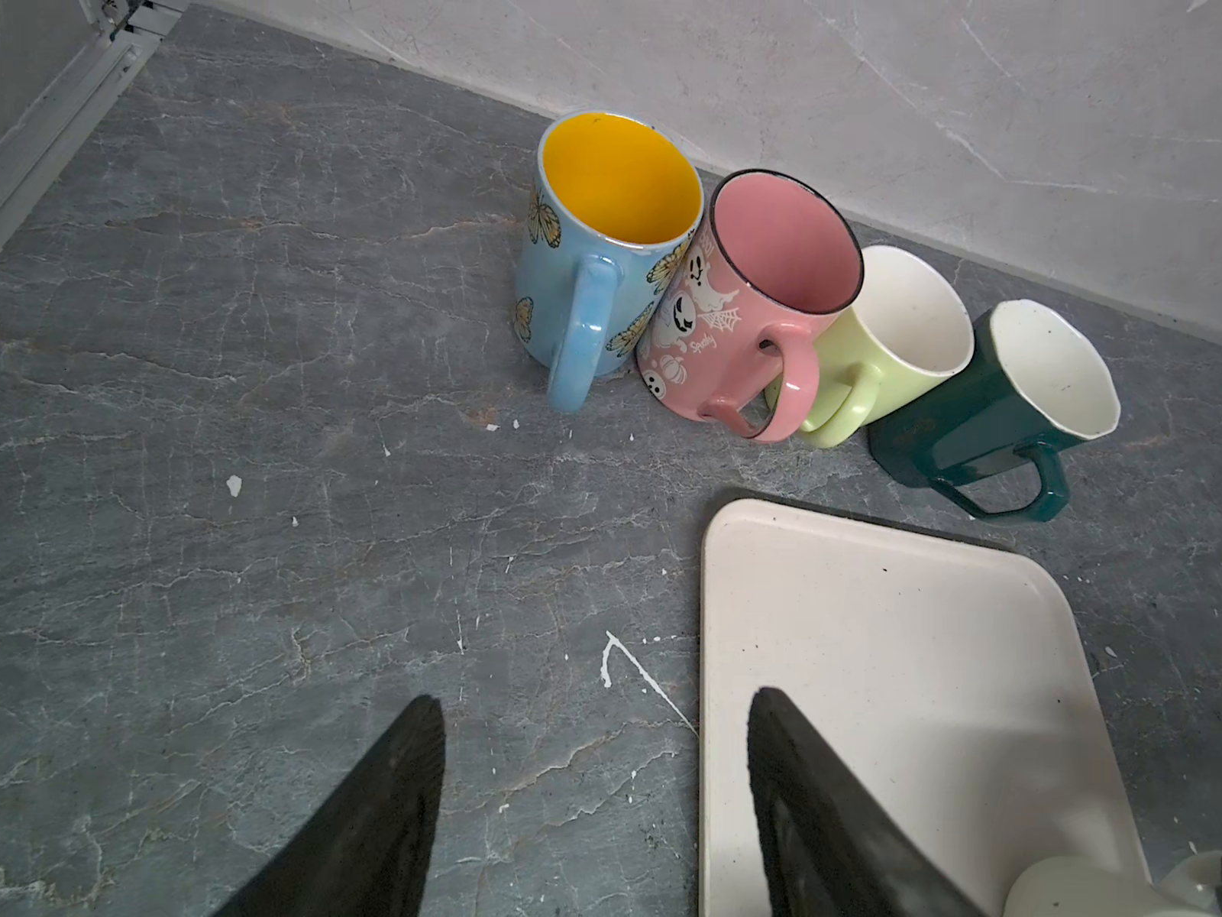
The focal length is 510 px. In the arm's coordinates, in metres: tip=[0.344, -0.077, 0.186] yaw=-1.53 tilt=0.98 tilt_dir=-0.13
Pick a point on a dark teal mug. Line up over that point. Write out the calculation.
Dark teal mug: at (984, 428)
Where the gripper would land: (504, 732)
Gap right in the image ≈ 0.252 m
Gap up in the image ≈ 0.140 m
Image right, in the arm's axes = (cos(yaw), sin(yaw)) = (cos(-1.53), sin(-1.53)) = (0.041, -0.999)
Image up, in the arm's axes = (-sin(yaw), cos(yaw)) = (0.999, 0.041)
Move = gap right × image right + gap up × image up = 0.252 × (0.041, -0.999) + 0.140 × (0.999, 0.041) = (0.150, -0.246) m
Target = tip + move = (0.344, -0.077) + (0.150, -0.246) = (0.494, -0.323) m
Length of the move = √(0.150² + (-0.246)²) = 0.288 m
Lined up before the move (within 0.02 m)? 0.288 ≥ 0.02, so no
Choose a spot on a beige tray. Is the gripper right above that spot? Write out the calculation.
Beige tray: at (913, 638)
Where the gripper would land: (504, 732)
Gap right in the image ≈ 0.247 m
Gap up in the image ≈ 0.045 m
Image right, in the arm's axes = (cos(yaw), sin(yaw)) = (cos(-1.53), sin(-1.53)) = (0.041, -0.999)
Image up, in the arm's axes = (-sin(yaw), cos(yaw)) = (0.999, 0.041)
Move = gap right × image right + gap up × image up = 0.247 × (0.041, -0.999) + 0.045 × (0.999, 0.041) = (0.055, -0.245) m
Target = tip + move = (0.344, -0.077) + (0.055, -0.245) = (0.399, -0.322) m
Length of the move = √(0.055² + (-0.245)²) = 0.251 m
Lined up (within 0.02 m)? 0.251 ≥ 0.02, so no
